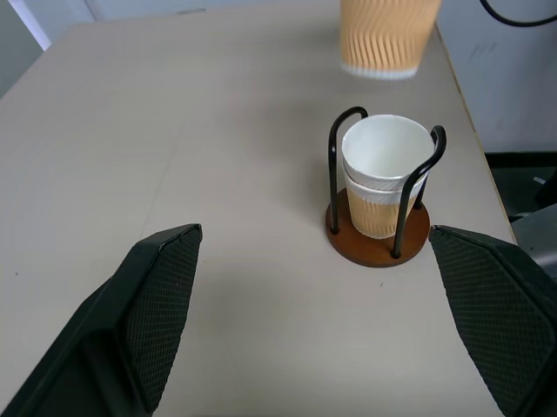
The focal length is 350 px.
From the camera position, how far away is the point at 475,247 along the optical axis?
8.0cm

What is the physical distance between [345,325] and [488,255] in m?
0.247

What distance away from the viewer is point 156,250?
0.247ft

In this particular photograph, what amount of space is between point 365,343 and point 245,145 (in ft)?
0.922

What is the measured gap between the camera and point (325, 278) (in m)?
0.331

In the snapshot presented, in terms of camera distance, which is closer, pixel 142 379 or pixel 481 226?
pixel 142 379

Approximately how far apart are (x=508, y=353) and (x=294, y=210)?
31.2cm

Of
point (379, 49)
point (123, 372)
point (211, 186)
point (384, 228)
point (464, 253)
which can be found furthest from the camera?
point (211, 186)

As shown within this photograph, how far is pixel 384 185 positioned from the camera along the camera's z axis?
0.852 ft

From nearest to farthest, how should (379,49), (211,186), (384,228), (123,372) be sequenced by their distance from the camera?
(123,372) → (379,49) → (384,228) → (211,186)

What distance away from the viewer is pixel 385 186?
260 mm

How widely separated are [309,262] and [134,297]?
28.8 centimetres

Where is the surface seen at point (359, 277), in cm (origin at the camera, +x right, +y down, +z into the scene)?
(7.7, 6.5, 32.6)

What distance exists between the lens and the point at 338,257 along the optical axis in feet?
1.118

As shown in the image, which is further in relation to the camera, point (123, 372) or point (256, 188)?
point (256, 188)

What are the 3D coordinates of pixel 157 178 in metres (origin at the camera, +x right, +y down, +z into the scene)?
(-0.158, -0.041, 0.446)

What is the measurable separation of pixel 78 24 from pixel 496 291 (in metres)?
0.969

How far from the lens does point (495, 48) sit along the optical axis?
32.20 inches

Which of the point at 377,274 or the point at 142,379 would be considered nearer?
the point at 142,379

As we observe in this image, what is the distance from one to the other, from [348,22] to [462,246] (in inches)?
7.69

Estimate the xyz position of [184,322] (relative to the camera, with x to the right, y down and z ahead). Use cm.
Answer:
(-2.5, 2.9, 8.9)

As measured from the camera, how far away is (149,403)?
0.068 meters

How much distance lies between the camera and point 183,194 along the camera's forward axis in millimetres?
422
